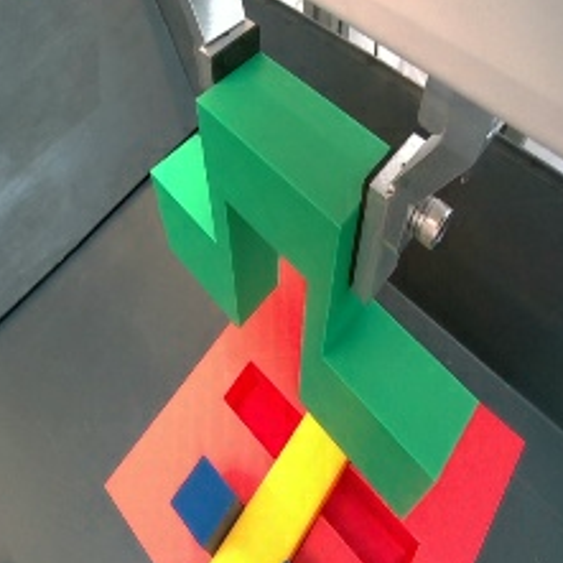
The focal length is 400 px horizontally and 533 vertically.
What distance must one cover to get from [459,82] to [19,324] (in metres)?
0.477

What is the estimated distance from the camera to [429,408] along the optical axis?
146mm

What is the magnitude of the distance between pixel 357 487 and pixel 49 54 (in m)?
0.469

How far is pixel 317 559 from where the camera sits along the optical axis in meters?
0.276

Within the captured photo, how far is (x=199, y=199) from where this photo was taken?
0.630ft

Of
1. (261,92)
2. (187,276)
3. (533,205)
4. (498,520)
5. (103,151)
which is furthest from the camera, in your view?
(103,151)

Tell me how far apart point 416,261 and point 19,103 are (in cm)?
43.9

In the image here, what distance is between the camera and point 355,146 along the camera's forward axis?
124 millimetres

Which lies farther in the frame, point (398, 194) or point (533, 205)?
point (533, 205)

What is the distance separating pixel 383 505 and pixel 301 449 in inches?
2.85

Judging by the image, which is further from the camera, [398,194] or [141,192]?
[141,192]

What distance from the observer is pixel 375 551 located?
313 millimetres

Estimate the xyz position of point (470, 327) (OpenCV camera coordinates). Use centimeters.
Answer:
(17.8, 3.3, 37.5)

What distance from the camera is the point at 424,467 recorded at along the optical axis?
0.447ft

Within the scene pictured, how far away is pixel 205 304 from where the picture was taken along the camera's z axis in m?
0.425

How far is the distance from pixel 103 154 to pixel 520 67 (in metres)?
0.486

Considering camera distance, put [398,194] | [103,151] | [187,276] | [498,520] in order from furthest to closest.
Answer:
[103,151] → [187,276] → [498,520] → [398,194]

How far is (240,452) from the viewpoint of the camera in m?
0.308

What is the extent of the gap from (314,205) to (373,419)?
0.223 ft

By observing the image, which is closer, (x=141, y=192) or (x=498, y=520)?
(x=498, y=520)

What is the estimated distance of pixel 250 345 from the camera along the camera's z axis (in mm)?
345

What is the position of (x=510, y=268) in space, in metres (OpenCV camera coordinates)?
(0.182, -0.008, 0.315)

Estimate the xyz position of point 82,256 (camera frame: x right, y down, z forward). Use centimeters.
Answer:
(-23.0, -2.2, 45.6)
